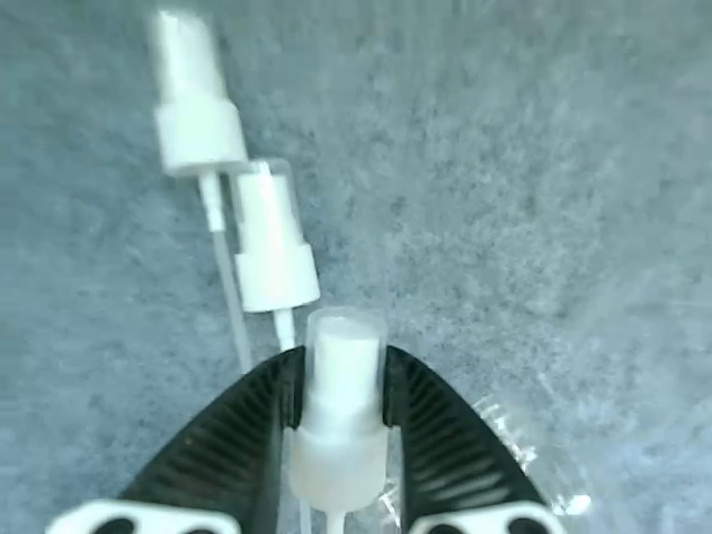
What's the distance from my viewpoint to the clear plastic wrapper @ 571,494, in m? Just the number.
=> 0.166
